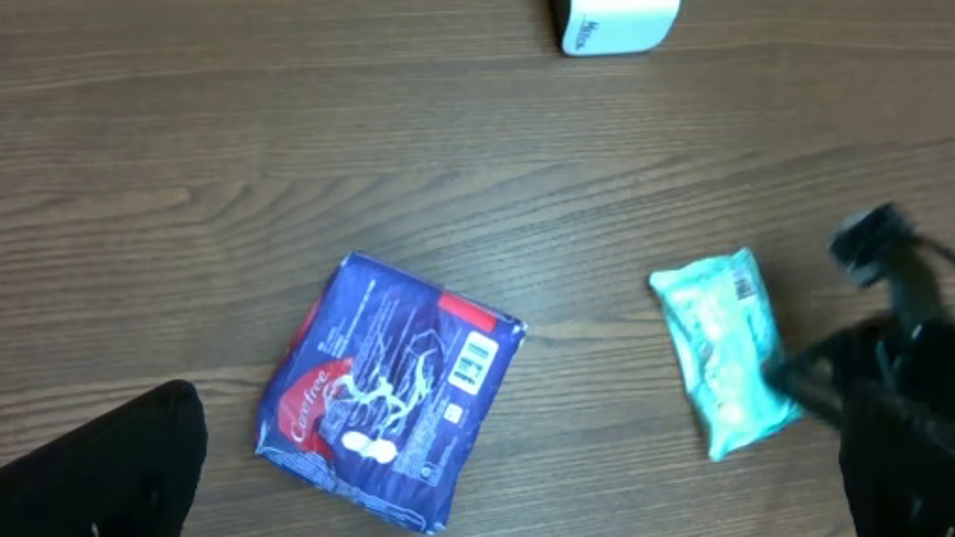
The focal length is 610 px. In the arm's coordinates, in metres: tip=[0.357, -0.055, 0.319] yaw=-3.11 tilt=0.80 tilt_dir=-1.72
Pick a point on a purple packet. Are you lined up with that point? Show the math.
Purple packet: at (387, 378)
Where the gripper would land, going straight down: (420, 409)
Gap right in the image ≈ -0.019 m
Gap up in the image ≈ 0.017 m
Image right, in the arm's axes = (cos(yaw), sin(yaw)) = (cos(-3.11), sin(-3.11)) = (-1.000, -0.032)
Image up, in the arm's axes = (-sin(yaw), cos(yaw)) = (0.032, -1.000)
Move = gap right × image right + gap up × image up = -0.019 × (-1.000, -0.032) + 0.017 × (0.032, -1.000) = (0.020, -0.016) m
Goal = tip + move = (0.357, -0.055) + (0.020, -0.016) = (0.377, -0.071) m
Distance to move = √(0.020² + (-0.016)²) = 0.026 m
Lined up (within 0.02 m)? 0.026 ≥ 0.02, so no
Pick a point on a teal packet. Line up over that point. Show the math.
Teal packet: at (712, 293)
Where the gripper would land, going straight down: (420, 409)
Gap right in the image ≈ 0.210 m
Gap up in the image ≈ 0.083 m
Image right, in the arm's axes = (cos(yaw), sin(yaw)) = (cos(-3.11), sin(-3.11)) = (-1.000, -0.032)
Image up, in the arm's axes = (-sin(yaw), cos(yaw)) = (0.032, -1.000)
Move = gap right × image right + gap up × image up = 0.210 × (-1.000, -0.032) + 0.083 × (0.032, -1.000) = (-0.207, -0.090) m
Goal = tip + move = (0.357, -0.055) + (-0.207, -0.090) = (0.150, -0.145) m
Distance to move = √((-0.207)² + (-0.090)²) = 0.226 m
Lined up before moving (within 0.02 m)? 0.226 ≥ 0.02, so no
